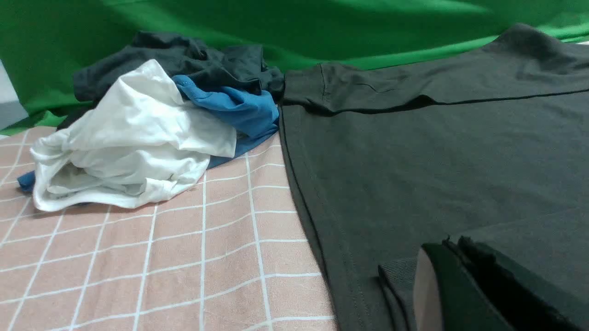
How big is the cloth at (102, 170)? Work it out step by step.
Real size ≈ 17.8 cm
Edges: (49, 210), (192, 104)
Size in the image = √((192 - 49)² + (210 - 104)²) = 178 px
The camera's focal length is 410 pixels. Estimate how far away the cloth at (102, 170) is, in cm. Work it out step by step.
Depth = focal length × real size / size in the image = 410 × 17.8 / 178 = 41.0 cm
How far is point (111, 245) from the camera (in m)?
0.37
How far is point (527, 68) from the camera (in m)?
0.60
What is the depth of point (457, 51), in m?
0.67
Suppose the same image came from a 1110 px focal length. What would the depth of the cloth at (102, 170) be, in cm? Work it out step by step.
Depth = focal length × real size / size in the image = 1110 × 17.8 / 178 = 111.0 cm
